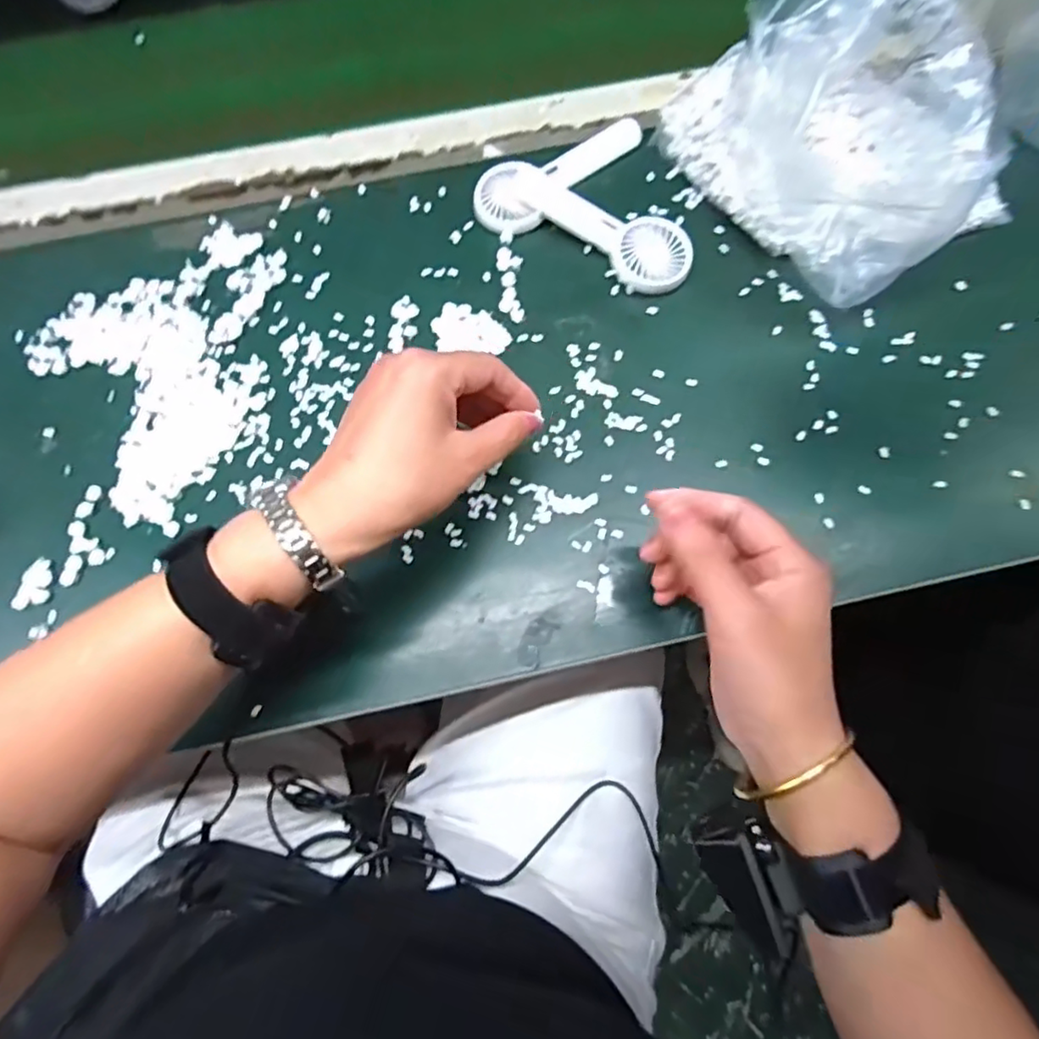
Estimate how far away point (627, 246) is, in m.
0.448
